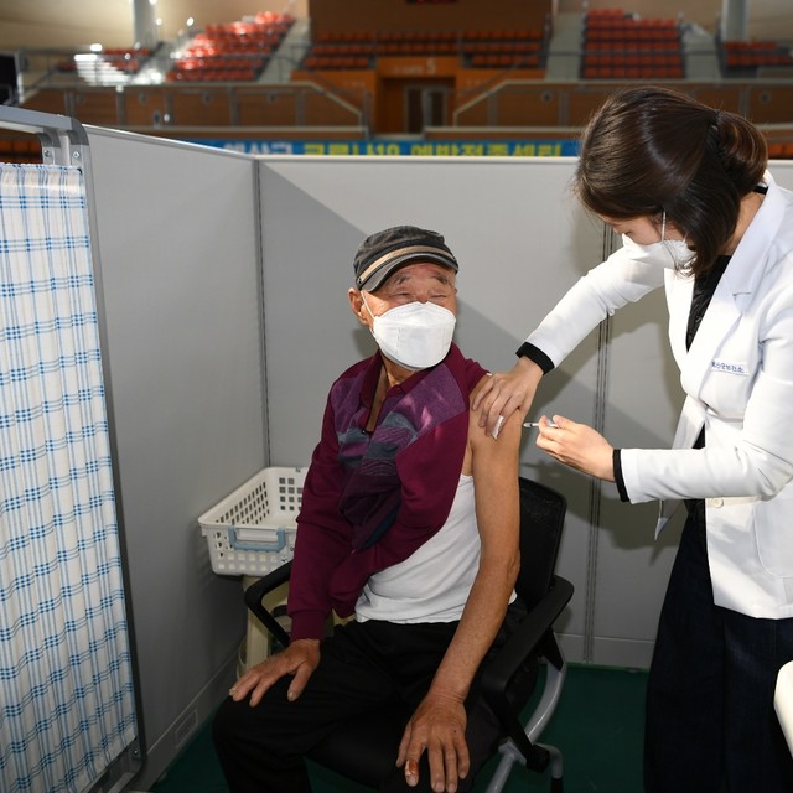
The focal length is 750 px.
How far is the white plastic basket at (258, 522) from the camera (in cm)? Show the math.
Endpoints: (263, 468), (263, 576)
True span ≈ 29.9 cm
Apparent span = 576 - 468 = 108 px
Distance = focal length · true span / apparent span = 750 · 29.9 / 108 = 207.6 cm
